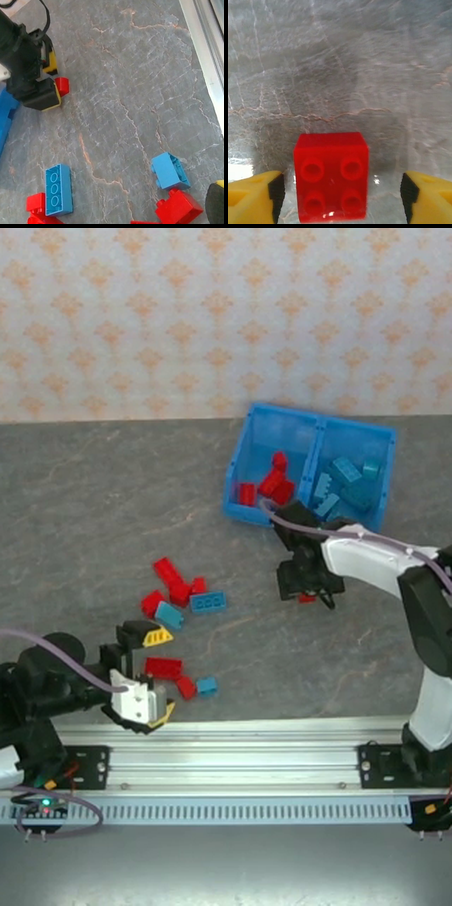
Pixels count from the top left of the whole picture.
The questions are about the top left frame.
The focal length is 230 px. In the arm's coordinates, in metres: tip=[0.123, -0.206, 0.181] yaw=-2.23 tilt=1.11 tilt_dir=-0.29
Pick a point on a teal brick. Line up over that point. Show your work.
Teal brick: at (170, 170)
Going straight down, the gripper lands at: (208, 219)
Offset right in the image ~ -0.017 m
Offset up in the image ~ 0.041 m
Image right, in the arm's axes = (cos(yaw), sin(yaw)) = (cos(-2.23), sin(-2.23)) = (-0.612, -0.790)
Image up, in the arm's axes = (-sin(yaw), cos(yaw)) = (0.790, -0.612)
Move = offset right * image right + offset up * image up = -0.017 * (-0.612, -0.790) + 0.041 * (0.790, -0.612) = (0.043, -0.012) m
Target = tip + move = (0.123, -0.206) + (0.043, -0.012) = (0.166, -0.218) m
Length of the move = sqrt(0.043**2 + (-0.012)**2) = 0.045 m
Lined up to begin with (within 0.02 m)? 0.045 >= 0.02, so no
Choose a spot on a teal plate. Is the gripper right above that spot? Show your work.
Teal plate: at (58, 190)
Going straight down, the gripper lands at: (208, 219)
Offset right in the image ~ -0.177 m
Offset up in the image ~ 0.044 m
Image right, in the arm's axes = (cos(yaw), sin(yaw)) = (cos(-2.23), sin(-2.23)) = (-0.612, -0.790)
Image up, in the arm's axes = (-sin(yaw), cos(yaw)) = (0.790, -0.612)
Move = offset right * image right + offset up * image up = -0.177 * (-0.612, -0.790) + 0.044 * (0.790, -0.612) = (0.143, 0.113) m
Target = tip + move = (0.123, -0.206) + (0.143, 0.113) = (0.266, -0.093) m
Length of the move = sqrt(0.143**2 + 0.113**2) = 0.182 m
Lined up (within 0.02 m)? 0.182 >= 0.02, so no
